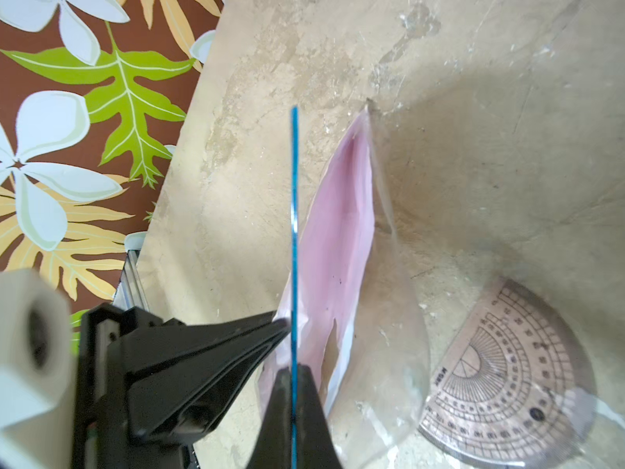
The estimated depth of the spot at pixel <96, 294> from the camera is 532 millimeters.
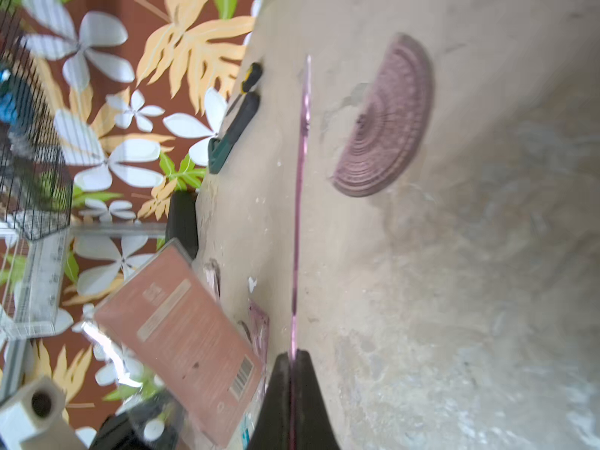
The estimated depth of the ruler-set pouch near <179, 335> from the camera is 202 millimeters.
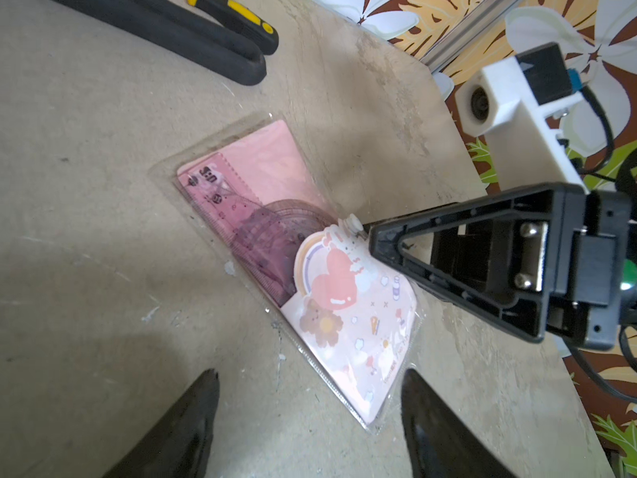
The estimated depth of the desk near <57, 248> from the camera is 92 millimeters.
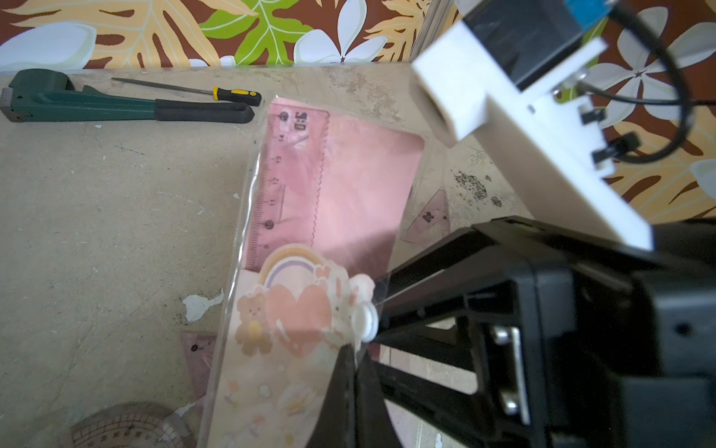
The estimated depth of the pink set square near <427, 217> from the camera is 332 millimeters.
